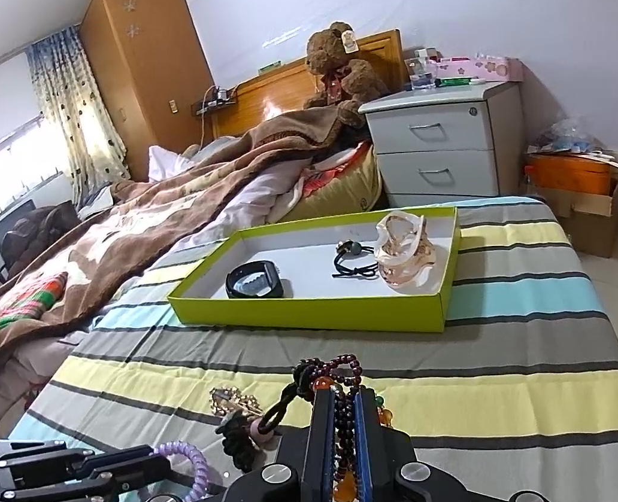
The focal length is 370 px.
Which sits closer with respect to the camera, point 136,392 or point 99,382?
point 136,392

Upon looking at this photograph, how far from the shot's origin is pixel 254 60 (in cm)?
198.2

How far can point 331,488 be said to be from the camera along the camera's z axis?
2.76 inches

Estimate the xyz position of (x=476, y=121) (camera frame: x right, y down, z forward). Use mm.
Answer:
(432, -361, 872)

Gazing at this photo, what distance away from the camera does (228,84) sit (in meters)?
2.231

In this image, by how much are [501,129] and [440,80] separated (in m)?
0.308

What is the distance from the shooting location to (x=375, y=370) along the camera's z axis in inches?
9.22

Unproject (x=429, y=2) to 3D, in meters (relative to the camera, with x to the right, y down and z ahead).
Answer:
(0.437, -1.018, 1.169)

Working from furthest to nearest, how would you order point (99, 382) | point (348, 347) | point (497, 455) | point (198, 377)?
point (99, 382)
point (198, 377)
point (348, 347)
point (497, 455)

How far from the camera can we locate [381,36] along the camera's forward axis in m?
1.299

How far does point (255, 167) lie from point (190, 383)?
0.811m

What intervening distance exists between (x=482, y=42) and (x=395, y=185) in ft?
2.266

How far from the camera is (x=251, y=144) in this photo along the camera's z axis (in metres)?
1.456

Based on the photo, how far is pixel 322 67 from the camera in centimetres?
125.9

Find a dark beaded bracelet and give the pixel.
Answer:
[341,371]

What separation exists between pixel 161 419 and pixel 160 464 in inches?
2.81

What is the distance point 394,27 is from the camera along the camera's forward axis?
1329 mm

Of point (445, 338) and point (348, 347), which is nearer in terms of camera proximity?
point (445, 338)
